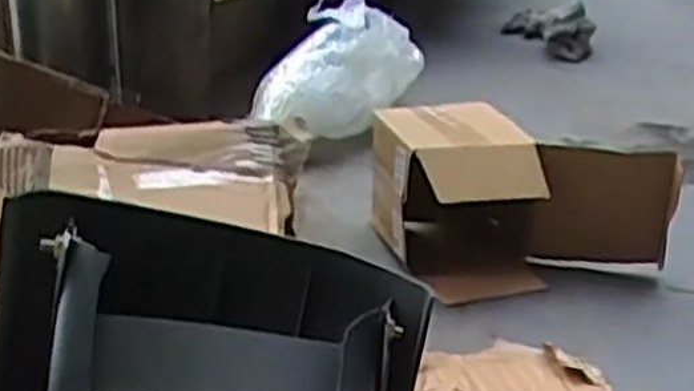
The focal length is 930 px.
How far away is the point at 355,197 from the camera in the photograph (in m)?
1.285

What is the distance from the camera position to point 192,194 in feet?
2.400

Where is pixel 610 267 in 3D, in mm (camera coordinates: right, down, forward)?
(299, 82, 1050)

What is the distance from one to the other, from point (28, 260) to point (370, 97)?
79.0 cm

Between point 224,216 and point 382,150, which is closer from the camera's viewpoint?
point 224,216

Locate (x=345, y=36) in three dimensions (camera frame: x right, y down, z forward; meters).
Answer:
(-0.003, -0.221, 1.295)

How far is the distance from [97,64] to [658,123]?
907 millimetres

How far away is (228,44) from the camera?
156.1 cm

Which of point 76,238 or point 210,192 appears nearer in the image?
point 76,238

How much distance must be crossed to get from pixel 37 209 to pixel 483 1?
1.782 m

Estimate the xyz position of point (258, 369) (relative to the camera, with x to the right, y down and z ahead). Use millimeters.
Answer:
(-56, 109, 580)

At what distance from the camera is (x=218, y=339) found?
22.85 inches

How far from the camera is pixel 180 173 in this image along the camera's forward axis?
73.5 cm

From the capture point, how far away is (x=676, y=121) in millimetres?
1493

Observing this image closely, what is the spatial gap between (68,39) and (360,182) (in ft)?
1.466

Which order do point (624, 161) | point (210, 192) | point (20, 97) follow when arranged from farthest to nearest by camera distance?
point (624, 161)
point (20, 97)
point (210, 192)

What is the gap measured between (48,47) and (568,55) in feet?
3.493

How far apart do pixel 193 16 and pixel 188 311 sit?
447 mm

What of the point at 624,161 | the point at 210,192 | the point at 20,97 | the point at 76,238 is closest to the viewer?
the point at 76,238

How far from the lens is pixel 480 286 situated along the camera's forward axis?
3.359ft

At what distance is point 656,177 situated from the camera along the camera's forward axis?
0.989 m

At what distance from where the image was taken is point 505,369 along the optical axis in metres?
0.862
